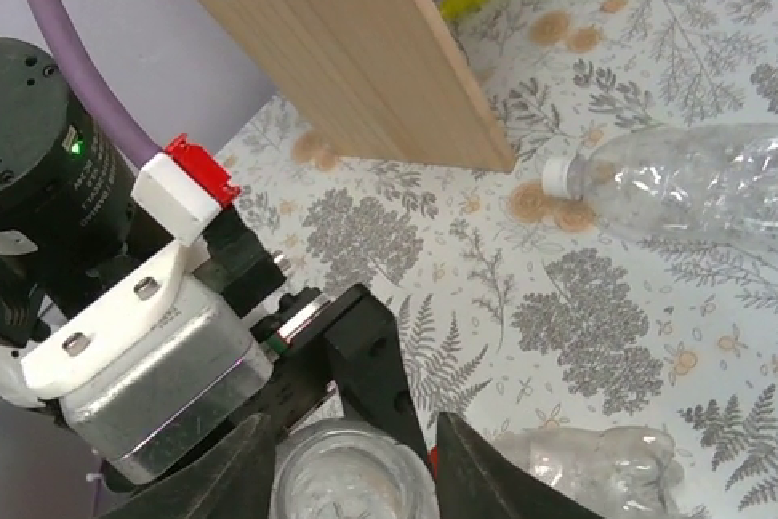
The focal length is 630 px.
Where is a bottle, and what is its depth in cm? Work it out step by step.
Location: (724, 185)
Edges: (707, 127), (707, 241)
Apparent size = 241 - 127 = 114 px
Physical size ~ 7.2 cm
Depth = focal length * physical size / apparent size = 630 * 7.2 / 114 = 39.8 cm
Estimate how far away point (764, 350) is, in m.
0.379
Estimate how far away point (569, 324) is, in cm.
45.1
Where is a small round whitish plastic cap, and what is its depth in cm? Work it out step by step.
Location: (557, 165)
Edges: (559, 157), (559, 197)
Apparent size = 197 - 157 = 40 px
Physical size ~ 2.8 cm
Depth = focal length * physical size / apparent size = 630 * 2.8 / 40 = 44.1 cm
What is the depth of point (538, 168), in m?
0.513
